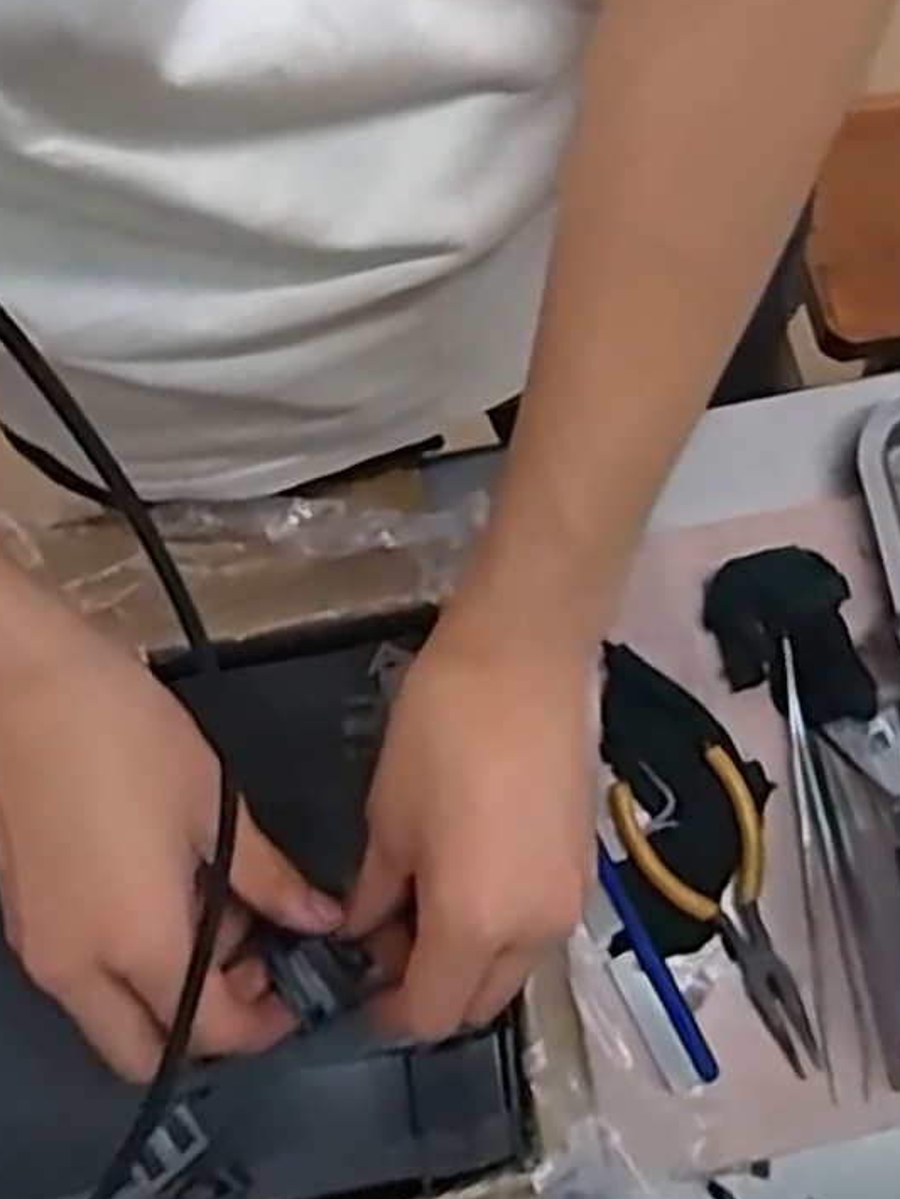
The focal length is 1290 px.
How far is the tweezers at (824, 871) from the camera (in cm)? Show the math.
Opposite edges: (779, 644), (868, 1100)
Physical span across the view ≈ 18.7 cm
Apparent span = √((868 − 779)² + (1100 − 644)²) = 465 px
Depth = focal length × physical span / apparent span = 1290 × 18.7 / 465 = 51.9 cm
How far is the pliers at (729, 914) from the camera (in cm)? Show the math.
Opposite edges: (704, 752), (823, 1054)
Physical span across the view ≈ 12.7 cm
Apparent span = √((823 − 704)² + (1054 − 752)²) = 325 px
Depth = focal length × physical span / apparent span = 1290 × 12.7 / 325 = 50.4 cm
